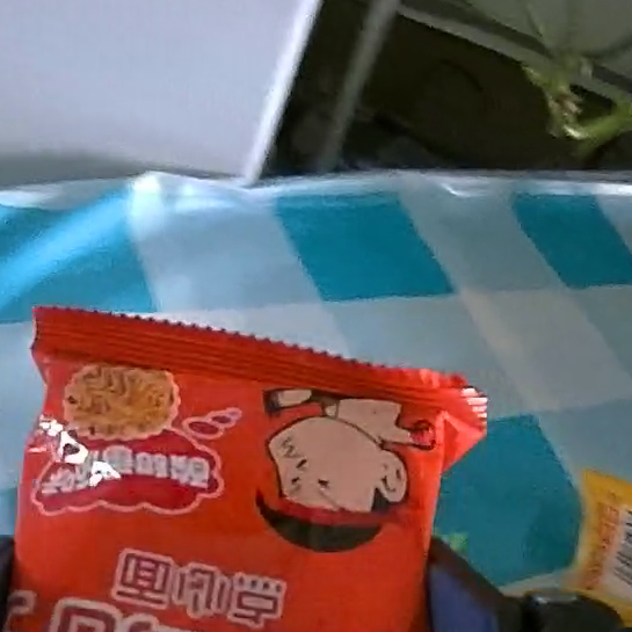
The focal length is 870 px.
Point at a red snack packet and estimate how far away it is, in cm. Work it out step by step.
Pixel: (238, 545)
Edge pixels: (14, 551), (427, 620)
Apparent size = √((427 - 14)² + (620 - 551)²) = 419 px
Physical size ≈ 6.7 cm
Distance = focal length × physical size / apparent size = 870 × 6.7 / 419 = 13.9 cm
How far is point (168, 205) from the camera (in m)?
0.295
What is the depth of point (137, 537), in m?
0.138
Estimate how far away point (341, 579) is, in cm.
13.2
